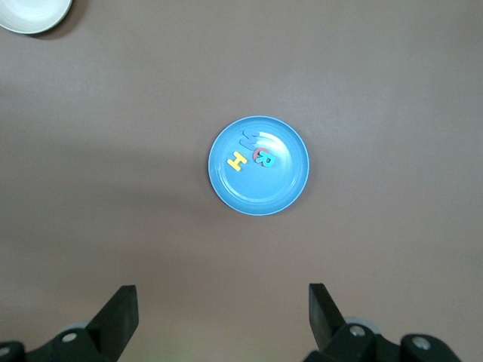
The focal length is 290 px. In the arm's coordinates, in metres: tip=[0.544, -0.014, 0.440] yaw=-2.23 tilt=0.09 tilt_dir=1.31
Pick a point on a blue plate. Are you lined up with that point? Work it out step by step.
Blue plate: at (259, 167)
Where the gripper would land: (254, 179)
Gap right in the picture ≈ 0.011 m
Gap up in the picture ≈ 0.024 m
Picture right, in the arm's axes = (cos(yaw), sin(yaw)) = (cos(-2.23), sin(-2.23)) = (-0.612, -0.790)
Picture up, in the arm's axes = (-sin(yaw), cos(yaw)) = (0.790, -0.612)
Move = gap right × picture right + gap up × picture up = 0.011 × (-0.612, -0.790) + 0.024 × (0.790, -0.612) = (0.012, -0.023) m
Goal = tip + move = (0.544, -0.014) + (0.012, -0.023) = (0.556, -0.037) m
Length of the move = √(0.012² + (-0.023)²) = 0.026 m
Lined up (within 0.02 m)? 0.026 ≥ 0.02, so no
